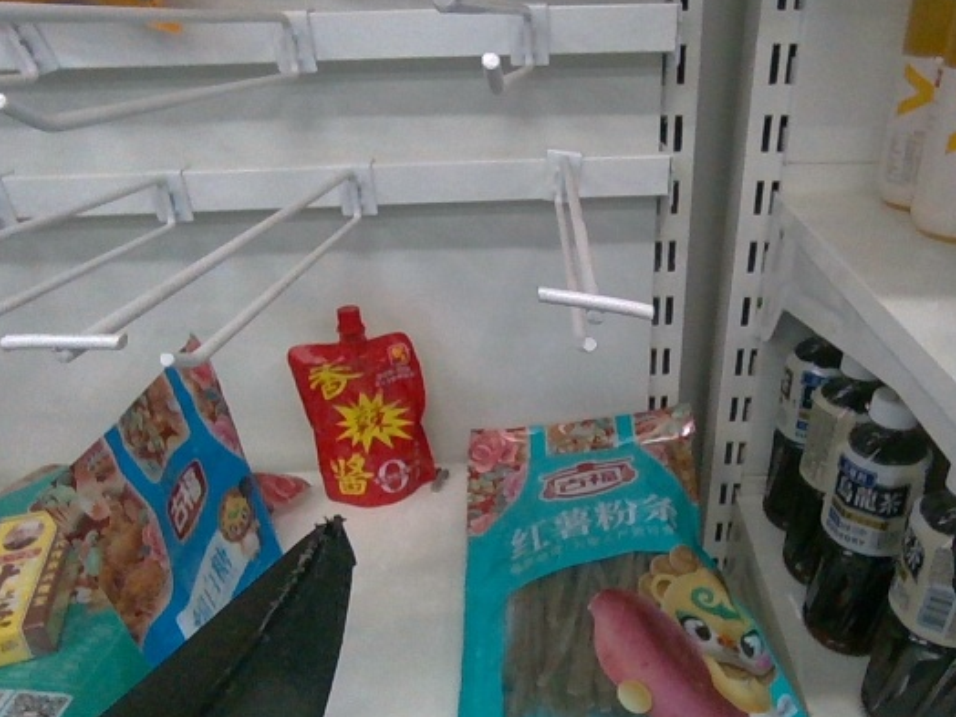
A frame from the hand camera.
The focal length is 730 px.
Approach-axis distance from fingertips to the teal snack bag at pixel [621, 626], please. 23.1 cm
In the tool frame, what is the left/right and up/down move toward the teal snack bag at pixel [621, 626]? right: 1.8 cm; down: 28.0 cm
